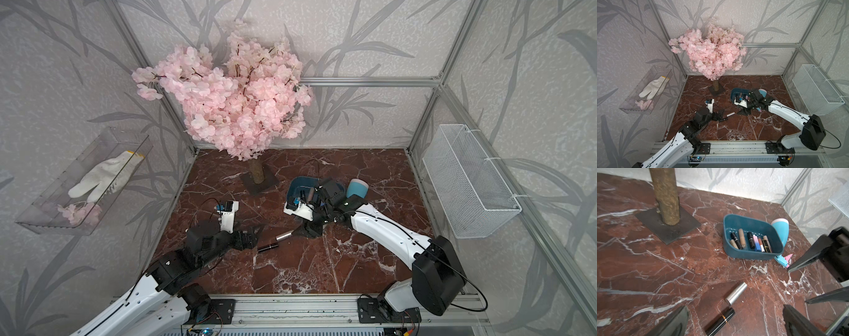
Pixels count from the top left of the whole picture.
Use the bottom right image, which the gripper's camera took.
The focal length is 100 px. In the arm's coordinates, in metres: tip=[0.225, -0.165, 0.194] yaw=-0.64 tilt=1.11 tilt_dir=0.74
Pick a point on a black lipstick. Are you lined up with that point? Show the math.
Black lipstick: pixel (720, 323)
Spot straight below the gripper: (707, 319)
Offset right in the image ≈ 0.028 m
Offset up in the image ≈ -0.006 m
Image right, in the arm's axes = (cos(yaw), sin(yaw)) = (cos(-0.64), sin(-0.64)) = (0.802, -0.597)
Image up, in the arm's axes = (-sin(yaw), cos(yaw)) = (0.597, 0.802)
Move = offset right × image right + offset up × image up = 0.028 × (0.802, -0.597) + (-0.006) × (0.597, 0.802) = (0.019, -0.022) m
Target = tip + move = (0.225, -0.165) + (0.019, -0.022) = (0.244, -0.187) m
Distance to move = √(0.019² + (-0.022)²) = 0.029 m
Lined up (within 0.02 m)? 0.029 ≥ 0.02, so no
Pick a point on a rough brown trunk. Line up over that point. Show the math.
Rough brown trunk: pixel (665, 195)
Spot straight below the gripper: (707, 319)
Offset right in the image ≈ -0.163 m
Offset up in the image ≈ 0.251 m
Image right, in the arm's axes = (cos(yaw), sin(yaw)) = (cos(-0.64), sin(-0.64)) = (0.802, -0.597)
Image up, in the arm's axes = (-sin(yaw), cos(yaw)) = (0.597, 0.802)
Move = offset right × image right + offset up × image up = -0.163 × (0.802, -0.597) + 0.251 × (0.597, 0.802) = (0.019, 0.299) m
Target = tip + move = (0.225, -0.165) + (0.019, 0.299) = (0.244, 0.134) m
Distance to move = √(0.019² + 0.299²) = 0.300 m
Lined up before moving (within 0.02 m)? 0.300 ≥ 0.02, so no
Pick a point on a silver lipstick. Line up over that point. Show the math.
Silver lipstick: pixel (736, 293)
Spot straight below the gripper: (707, 319)
Offset right in the image ≈ 0.067 m
Offset up in the image ≈ 0.060 m
Image right, in the arm's axes = (cos(yaw), sin(yaw)) = (cos(-0.64), sin(-0.64)) = (0.802, -0.597)
Image up, in the arm's axes = (-sin(yaw), cos(yaw)) = (0.597, 0.802)
Move = offset right × image right + offset up × image up = 0.067 × (0.802, -0.597) + 0.060 × (0.597, 0.802) = (0.090, 0.008) m
Target = tip + move = (0.225, -0.165) + (0.090, 0.008) = (0.315, -0.157) m
Distance to move = √(0.090² + 0.008²) = 0.090 m
Lined up before moving (within 0.02 m)? 0.090 ≥ 0.02, so no
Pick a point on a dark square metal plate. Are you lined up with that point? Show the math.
Dark square metal plate: pixel (686, 228)
Spot straight below the gripper: (707, 319)
Offset right in the image ≈ -0.116 m
Offset up in the image ≈ 0.256 m
Image right, in the arm's axes = (cos(yaw), sin(yaw)) = (cos(-0.64), sin(-0.64)) = (0.802, -0.597)
Image up, in the arm's axes = (-sin(yaw), cos(yaw)) = (0.597, 0.802)
Move = offset right × image right + offset up × image up = -0.116 × (0.802, -0.597) + 0.256 × (0.597, 0.802) = (0.060, 0.275) m
Target = tip + move = (0.225, -0.165) + (0.060, 0.275) = (0.285, 0.110) m
Distance to move = √(0.060² + 0.275²) = 0.281 m
Lined up (within 0.02 m)? 0.281 ≥ 0.02, so no
